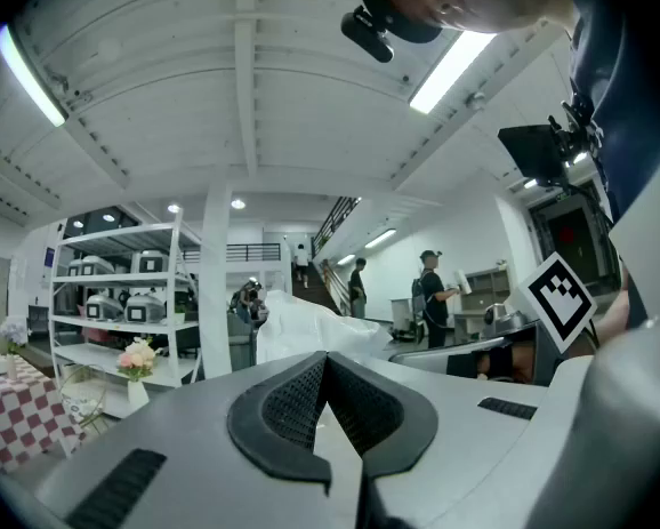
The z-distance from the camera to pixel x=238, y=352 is 212.3 cm.
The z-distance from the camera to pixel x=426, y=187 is 262.0 cm.
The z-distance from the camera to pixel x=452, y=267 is 277.1 cm.
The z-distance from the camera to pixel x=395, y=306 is 364.7 cm.
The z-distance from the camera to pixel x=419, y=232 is 349.6 cm.
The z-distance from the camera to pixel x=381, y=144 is 181.1 cm.
